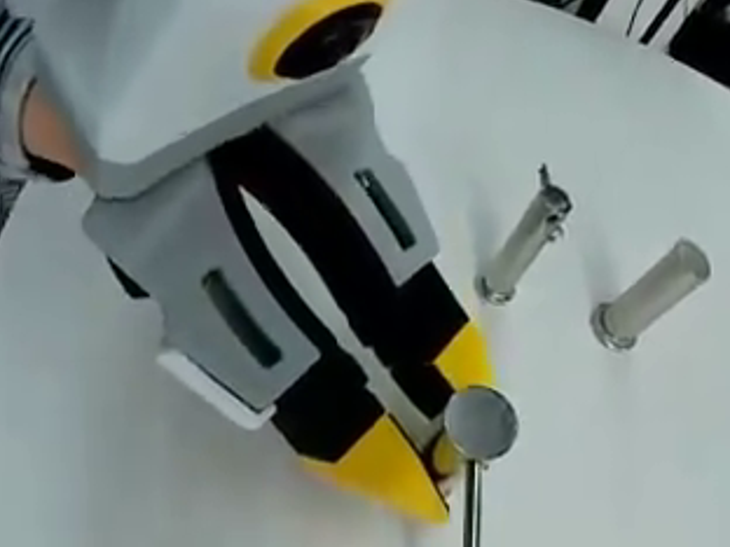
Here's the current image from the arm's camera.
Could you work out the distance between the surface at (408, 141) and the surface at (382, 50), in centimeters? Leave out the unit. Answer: 10.0
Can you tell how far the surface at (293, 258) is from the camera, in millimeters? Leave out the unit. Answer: 212
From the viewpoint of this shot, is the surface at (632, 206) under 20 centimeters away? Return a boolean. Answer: false
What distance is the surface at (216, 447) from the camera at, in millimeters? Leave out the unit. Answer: 162
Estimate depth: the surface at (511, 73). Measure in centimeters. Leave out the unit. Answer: 33.5
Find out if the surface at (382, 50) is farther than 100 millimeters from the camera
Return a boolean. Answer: true
